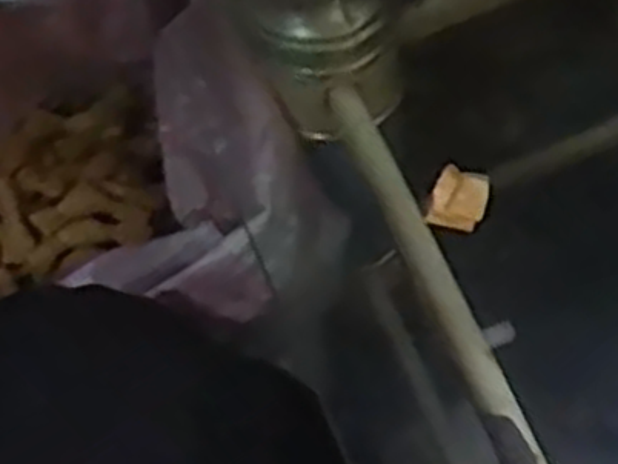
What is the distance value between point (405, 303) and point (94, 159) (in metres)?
0.251

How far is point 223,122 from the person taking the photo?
0.643 m

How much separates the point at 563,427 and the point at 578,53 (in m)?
0.306

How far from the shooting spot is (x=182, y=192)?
2.124 feet

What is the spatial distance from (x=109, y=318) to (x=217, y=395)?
5.2cm

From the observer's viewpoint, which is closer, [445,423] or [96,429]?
[96,429]

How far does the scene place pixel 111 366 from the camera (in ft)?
1.467

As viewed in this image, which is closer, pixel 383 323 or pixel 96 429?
pixel 96 429

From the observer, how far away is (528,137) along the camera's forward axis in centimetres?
72.3

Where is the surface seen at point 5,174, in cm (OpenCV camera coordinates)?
(-18.3, -3.6, 70.5)

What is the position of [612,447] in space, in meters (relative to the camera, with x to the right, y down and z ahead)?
(0.224, 0.161, 0.805)

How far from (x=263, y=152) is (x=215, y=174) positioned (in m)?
0.111

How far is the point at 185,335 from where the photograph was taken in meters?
0.459

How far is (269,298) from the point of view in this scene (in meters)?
0.579

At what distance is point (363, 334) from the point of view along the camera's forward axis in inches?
30.67

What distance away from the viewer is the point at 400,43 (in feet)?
1.869

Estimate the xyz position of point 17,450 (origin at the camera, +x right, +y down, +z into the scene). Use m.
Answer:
(-0.106, 0.080, 0.429)

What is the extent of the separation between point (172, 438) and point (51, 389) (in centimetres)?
4.9

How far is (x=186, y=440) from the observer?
441 millimetres

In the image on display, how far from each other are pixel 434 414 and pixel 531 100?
0.252 metres
